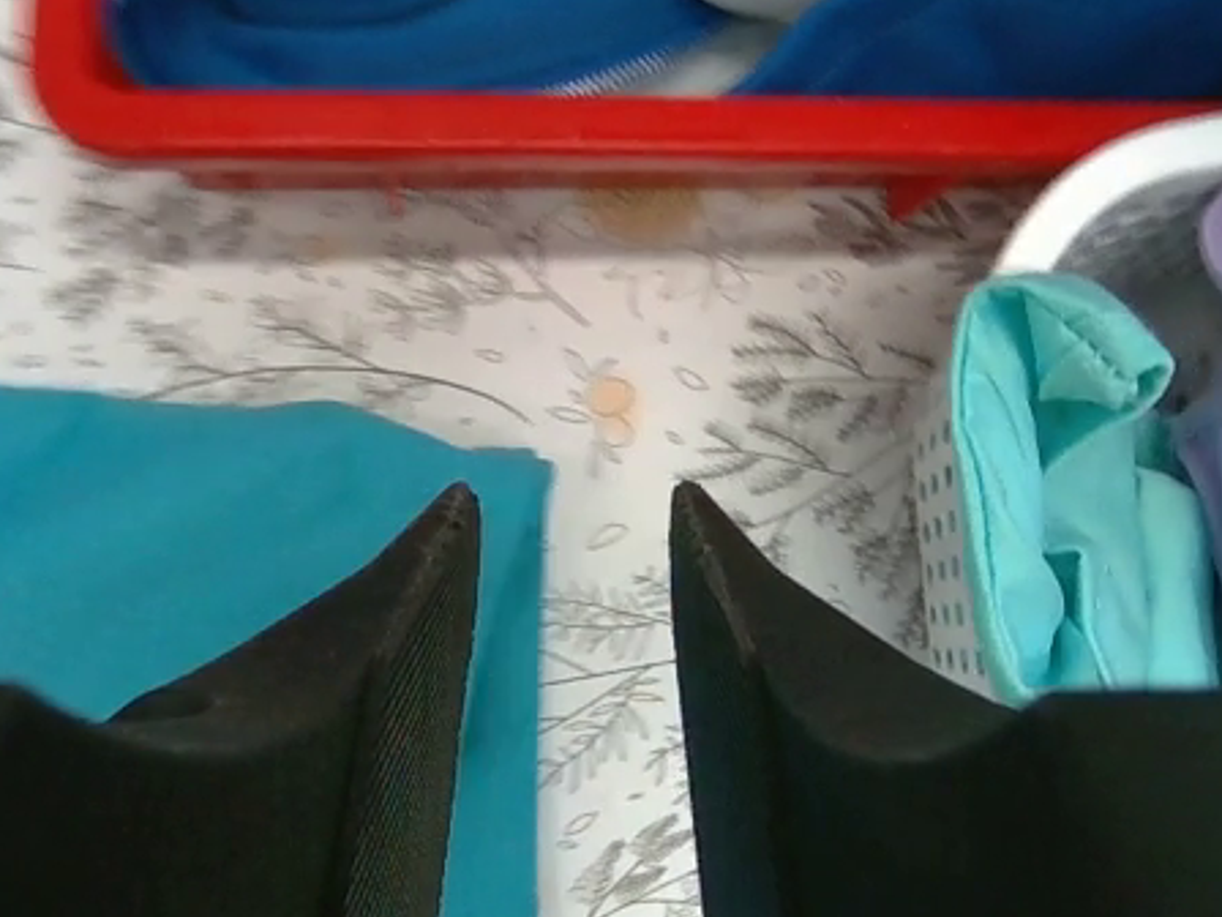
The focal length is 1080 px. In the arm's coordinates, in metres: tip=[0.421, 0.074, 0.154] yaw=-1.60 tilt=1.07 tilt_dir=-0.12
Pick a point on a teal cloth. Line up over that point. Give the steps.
Teal cloth: pixel (75, 547)
Going straight down, the gripper lands at: (495, 542)
Error right in the image ≈ -0.107 m
Error up in the image ≈ -0.002 m
Image right, in the arm's axes = (cos(yaw), sin(yaw)) = (cos(-1.60), sin(-1.60)) = (-0.029, -1.000)
Image up, in the arm's axes = (-sin(yaw), cos(yaw)) = (1.000, -0.029)
Move = error right × image right + error up × image up = -0.107 × (-0.029, -1.000) + (-0.002) × (1.000, -0.029) = (0.001, 0.107) m
Goal = tip + move = (0.421, 0.074) + (0.001, 0.107) = (0.422, 0.181) m
Length of the move = √(0.001² + 0.107²) = 0.107 m
Lined up already (within 0.02 m)? 0.107 ≥ 0.02, so no
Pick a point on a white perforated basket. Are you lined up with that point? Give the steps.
White perforated basket: pixel (1116, 222)
Going straight down, the gripper lands at: (495, 542)
Error right in the image ≈ 0.143 m
Error up in the image ≈ 0.075 m
Image right, in the arm's axes = (cos(yaw), sin(yaw)) = (cos(-1.60), sin(-1.60)) = (-0.029, -1.000)
Image up, in the arm's axes = (-sin(yaw), cos(yaw)) = (1.000, -0.029)
Move = error right × image right + error up × image up = 0.143 × (-0.029, -1.000) + 0.075 × (1.000, -0.029) = (0.071, -0.145) m
Goal = tip + move = (0.421, 0.074) + (0.071, -0.145) = (0.492, -0.071) m
Length of the move = √(0.071² + (-0.145)²) = 0.161 m
Lined up (within 0.02 m)? 0.161 ≥ 0.02, so no
